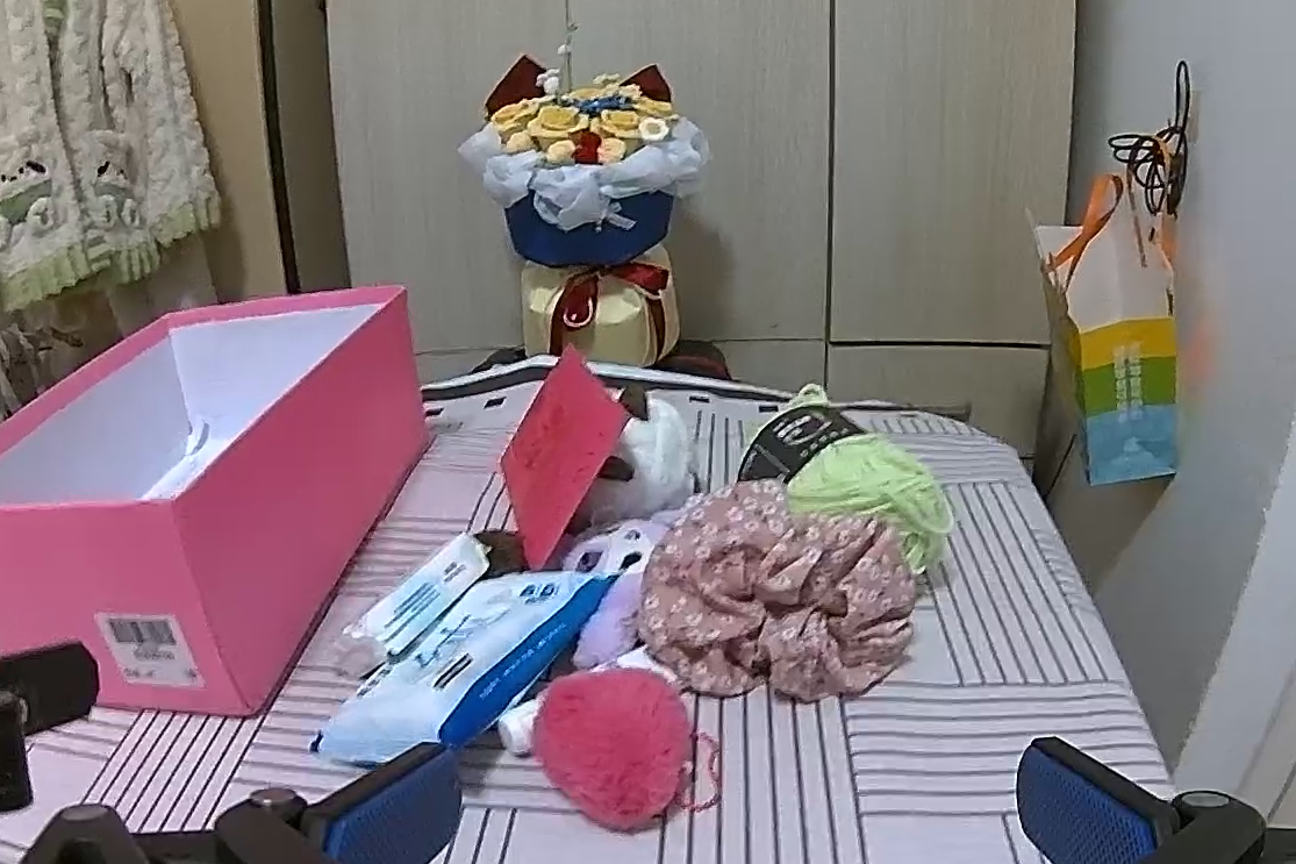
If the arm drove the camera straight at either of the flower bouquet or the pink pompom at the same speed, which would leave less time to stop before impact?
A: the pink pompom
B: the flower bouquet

A

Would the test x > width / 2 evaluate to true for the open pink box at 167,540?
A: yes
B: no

B

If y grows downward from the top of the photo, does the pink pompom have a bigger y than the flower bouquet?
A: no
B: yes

B

